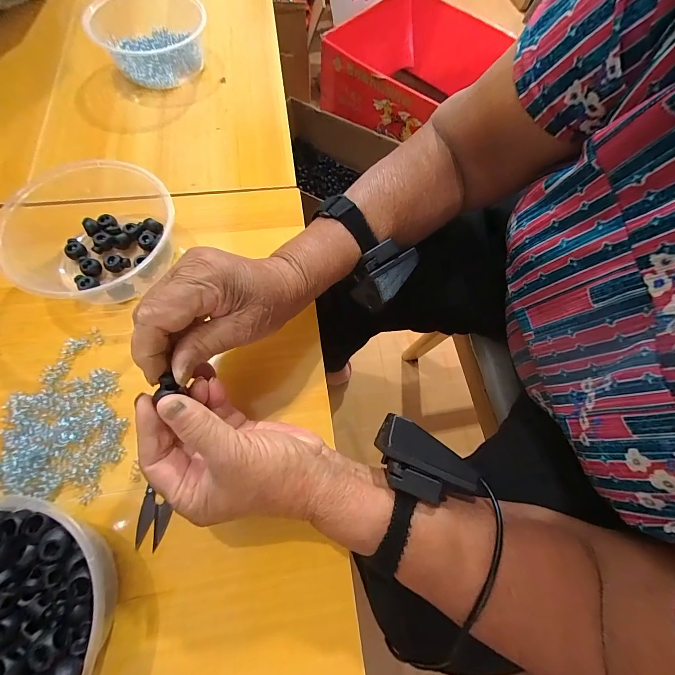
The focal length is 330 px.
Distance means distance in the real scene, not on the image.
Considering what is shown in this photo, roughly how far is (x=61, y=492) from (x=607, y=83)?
0.449 m

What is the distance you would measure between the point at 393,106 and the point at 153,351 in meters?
0.789

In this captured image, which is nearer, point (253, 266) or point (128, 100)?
point (253, 266)

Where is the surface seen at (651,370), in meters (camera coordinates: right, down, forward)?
(0.168, 0.017, 0.177)

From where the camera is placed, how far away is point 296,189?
14.78 inches

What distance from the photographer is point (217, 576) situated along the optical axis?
0.247 m

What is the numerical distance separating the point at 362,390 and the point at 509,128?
2.146 ft

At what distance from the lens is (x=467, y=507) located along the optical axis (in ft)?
0.770

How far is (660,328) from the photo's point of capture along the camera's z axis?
0.175 metres

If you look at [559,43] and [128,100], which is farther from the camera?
[128,100]

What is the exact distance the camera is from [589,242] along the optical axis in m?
0.201

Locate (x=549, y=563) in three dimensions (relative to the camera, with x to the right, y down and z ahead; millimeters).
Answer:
(131, 140, 210)

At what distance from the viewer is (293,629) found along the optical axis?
0.237 meters

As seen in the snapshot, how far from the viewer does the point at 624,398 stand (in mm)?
193

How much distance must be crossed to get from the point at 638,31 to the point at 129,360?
40.0cm

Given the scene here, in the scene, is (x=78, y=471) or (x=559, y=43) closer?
(x=559, y=43)

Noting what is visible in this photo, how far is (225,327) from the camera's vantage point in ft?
0.700

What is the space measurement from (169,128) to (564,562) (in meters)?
0.574

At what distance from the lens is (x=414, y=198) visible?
0.277m

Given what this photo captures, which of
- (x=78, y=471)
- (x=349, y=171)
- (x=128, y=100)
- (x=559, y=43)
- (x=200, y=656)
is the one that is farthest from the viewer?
(x=349, y=171)

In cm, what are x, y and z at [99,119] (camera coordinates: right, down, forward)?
(-29.5, -27.0, 39.3)

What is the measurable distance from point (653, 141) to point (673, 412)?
0.444ft

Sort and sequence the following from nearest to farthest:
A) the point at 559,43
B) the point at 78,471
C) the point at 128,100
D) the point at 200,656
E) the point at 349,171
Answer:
the point at 559,43
the point at 200,656
the point at 78,471
the point at 128,100
the point at 349,171
